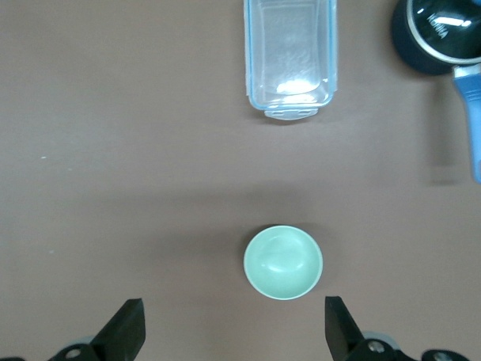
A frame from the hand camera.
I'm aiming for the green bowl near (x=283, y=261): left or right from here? right
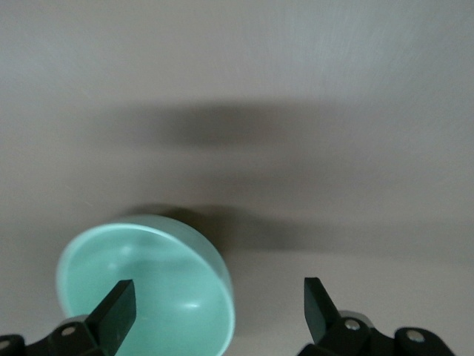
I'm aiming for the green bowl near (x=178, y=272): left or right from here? left
